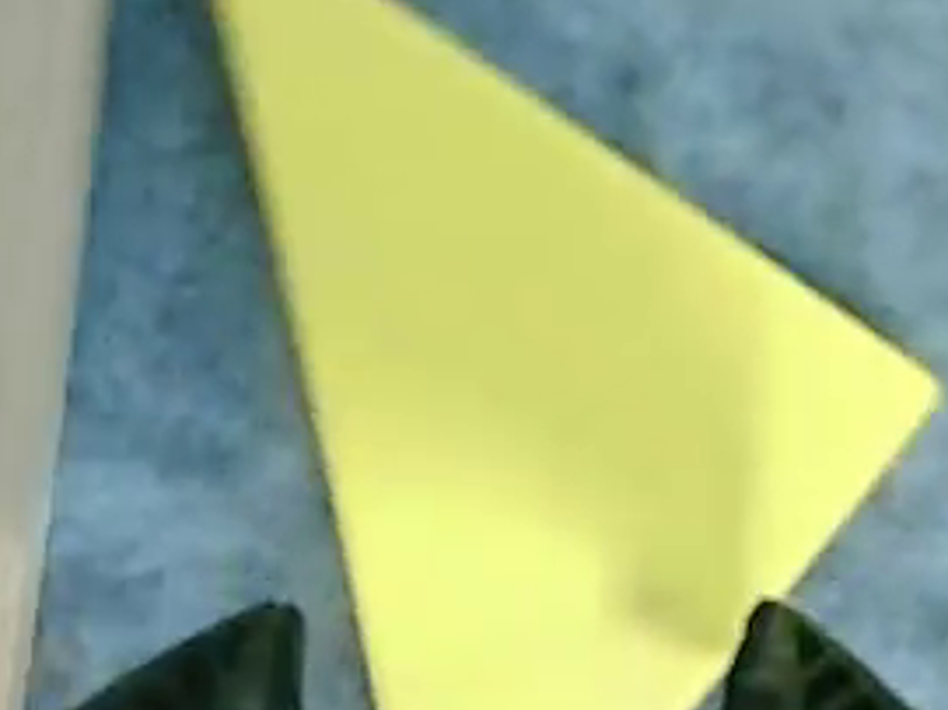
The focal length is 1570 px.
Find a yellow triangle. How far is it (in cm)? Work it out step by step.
Pixel: (599, 428)
Endpoints: (323, 445), (859, 325)
Size in pixels = sqrt((859 - 323)^2 + (445 - 325)^2) = 549 px
Physical size: about 4.5 cm
Depth = focal length * physical size / size in pixels = 1570 * 4.5 / 549 = 12.9 cm
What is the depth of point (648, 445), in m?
0.131
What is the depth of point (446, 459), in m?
0.130
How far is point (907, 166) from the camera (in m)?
0.130
